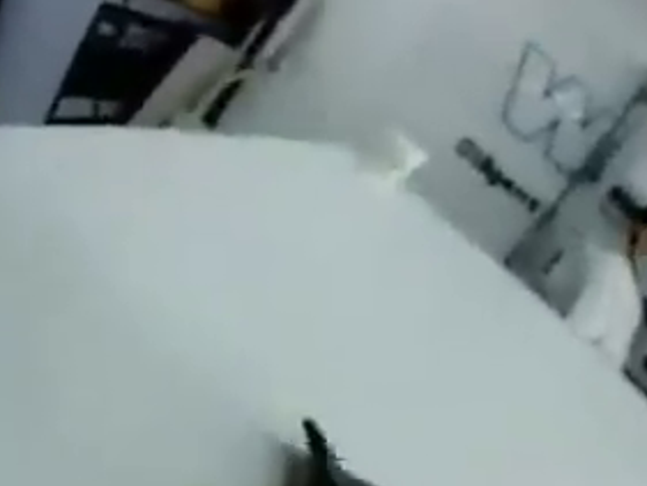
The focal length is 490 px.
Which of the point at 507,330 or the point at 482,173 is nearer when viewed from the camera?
the point at 507,330

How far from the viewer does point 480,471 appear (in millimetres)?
230

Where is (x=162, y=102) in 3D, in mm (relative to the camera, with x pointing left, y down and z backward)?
(803, -715, -2294)

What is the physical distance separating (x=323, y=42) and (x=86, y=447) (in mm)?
2612

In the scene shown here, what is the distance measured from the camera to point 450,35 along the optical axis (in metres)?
2.368

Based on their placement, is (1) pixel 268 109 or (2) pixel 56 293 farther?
(1) pixel 268 109

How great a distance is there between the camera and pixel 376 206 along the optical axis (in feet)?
2.064

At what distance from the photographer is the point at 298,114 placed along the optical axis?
259.7 cm

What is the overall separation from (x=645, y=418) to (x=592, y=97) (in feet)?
7.000

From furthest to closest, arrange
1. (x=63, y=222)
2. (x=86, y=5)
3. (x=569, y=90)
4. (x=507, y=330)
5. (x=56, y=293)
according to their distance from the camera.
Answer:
(x=569, y=90)
(x=86, y=5)
(x=507, y=330)
(x=63, y=222)
(x=56, y=293)

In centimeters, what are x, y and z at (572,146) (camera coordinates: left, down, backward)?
(-134.0, -55.5, -238.7)

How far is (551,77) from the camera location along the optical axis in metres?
2.321

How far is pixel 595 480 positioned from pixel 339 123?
2.424 m

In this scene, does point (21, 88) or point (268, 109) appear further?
point (268, 109)

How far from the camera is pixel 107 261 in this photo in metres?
0.194

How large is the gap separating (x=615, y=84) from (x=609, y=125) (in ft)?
0.793

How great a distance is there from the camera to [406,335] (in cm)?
32.4

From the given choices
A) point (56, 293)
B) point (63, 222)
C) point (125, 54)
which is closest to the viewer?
point (56, 293)

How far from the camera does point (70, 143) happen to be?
10.26 inches

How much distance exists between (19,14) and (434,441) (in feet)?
7.212

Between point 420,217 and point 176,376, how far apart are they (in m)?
0.628

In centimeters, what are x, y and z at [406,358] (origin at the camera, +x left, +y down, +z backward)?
(-5.1, 7.1, -29.4)

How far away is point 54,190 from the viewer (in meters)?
0.212
